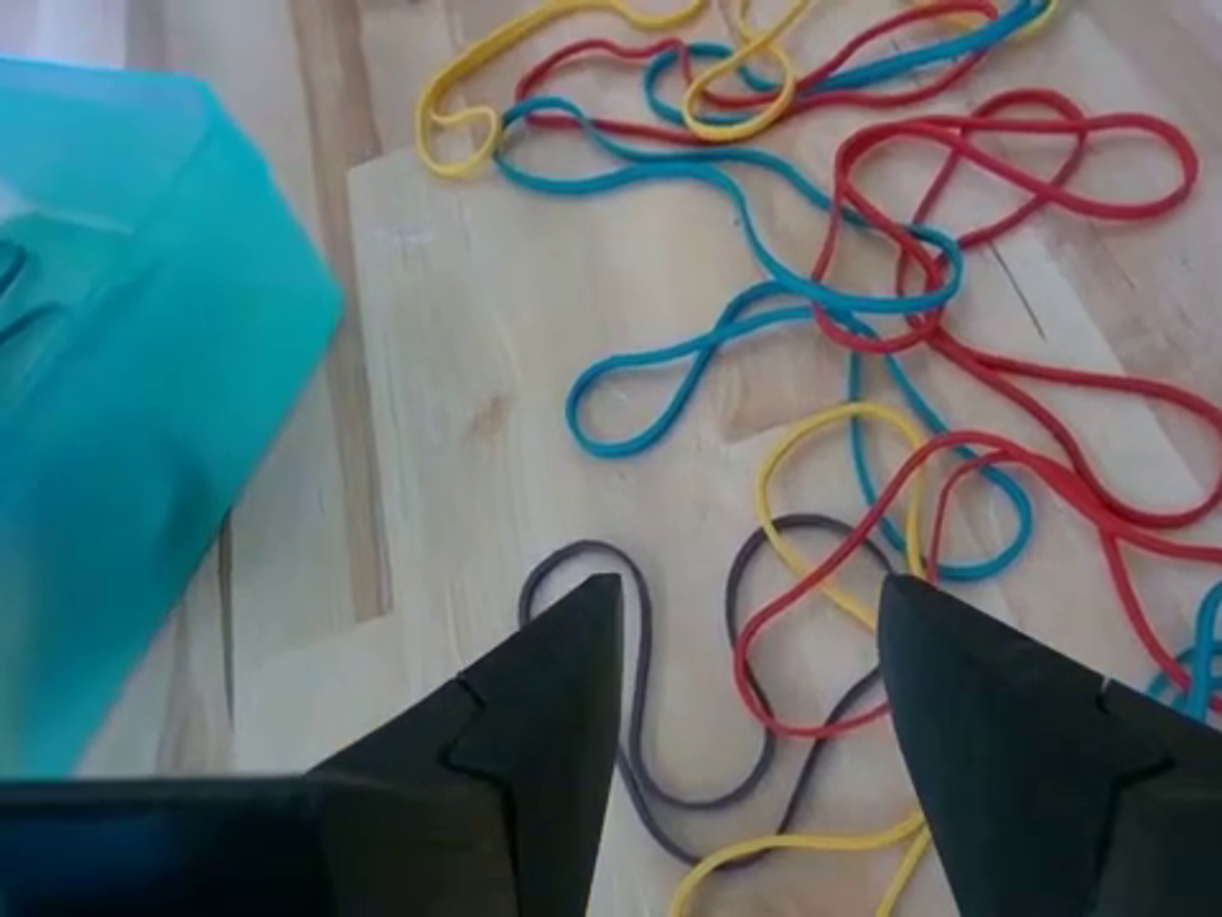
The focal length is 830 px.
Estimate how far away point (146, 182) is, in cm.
23.8
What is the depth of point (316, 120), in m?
0.281
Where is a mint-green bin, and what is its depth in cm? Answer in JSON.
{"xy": [92, 166], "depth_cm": 24.2}
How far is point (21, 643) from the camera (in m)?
0.173
